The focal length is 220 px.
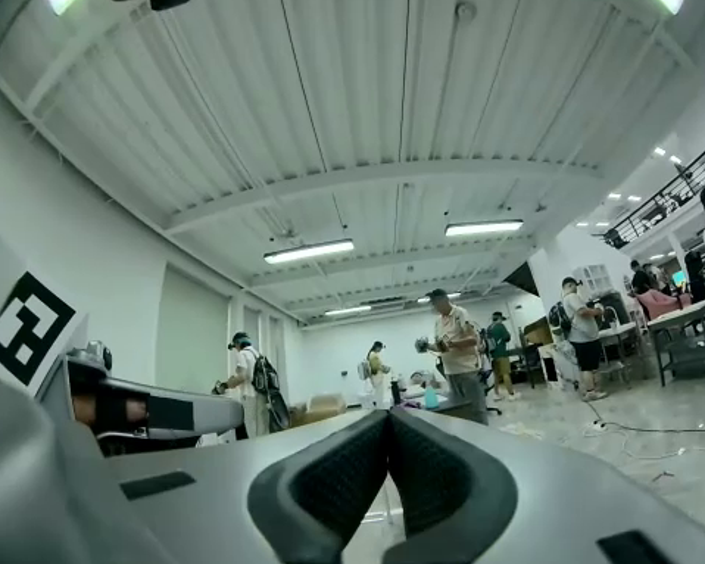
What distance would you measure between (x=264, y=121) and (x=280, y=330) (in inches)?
170.75

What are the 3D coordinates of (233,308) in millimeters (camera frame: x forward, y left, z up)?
(3712, 2072, -433)

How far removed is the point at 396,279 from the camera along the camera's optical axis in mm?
4552

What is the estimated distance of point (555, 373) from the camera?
2.386 metres

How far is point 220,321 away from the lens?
3486 mm

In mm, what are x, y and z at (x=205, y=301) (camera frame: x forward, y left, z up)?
(3262, 2313, -269)

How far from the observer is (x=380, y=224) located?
9.441 feet

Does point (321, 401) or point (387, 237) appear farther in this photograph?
point (321, 401)

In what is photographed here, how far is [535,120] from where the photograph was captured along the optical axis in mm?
1356

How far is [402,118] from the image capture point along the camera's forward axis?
1541mm

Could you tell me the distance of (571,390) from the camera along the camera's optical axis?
2.018 m

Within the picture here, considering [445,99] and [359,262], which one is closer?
[445,99]

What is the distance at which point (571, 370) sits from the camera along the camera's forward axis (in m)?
2.223

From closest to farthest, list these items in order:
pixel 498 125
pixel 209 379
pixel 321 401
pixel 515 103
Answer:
pixel 515 103 < pixel 498 125 < pixel 209 379 < pixel 321 401

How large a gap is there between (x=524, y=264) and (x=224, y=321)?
5922 mm

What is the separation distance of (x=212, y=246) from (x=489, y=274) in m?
5.246

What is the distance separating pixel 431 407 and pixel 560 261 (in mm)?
3606

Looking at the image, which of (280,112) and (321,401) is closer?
(280,112)

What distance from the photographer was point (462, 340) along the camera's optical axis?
1.625 m

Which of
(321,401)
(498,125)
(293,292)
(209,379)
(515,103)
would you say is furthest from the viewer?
(293,292)

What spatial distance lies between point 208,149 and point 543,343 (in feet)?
17.776

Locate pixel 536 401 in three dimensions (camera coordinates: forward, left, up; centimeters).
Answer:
(224.1, -258.2, -172.1)

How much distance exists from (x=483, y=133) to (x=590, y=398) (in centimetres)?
326.9
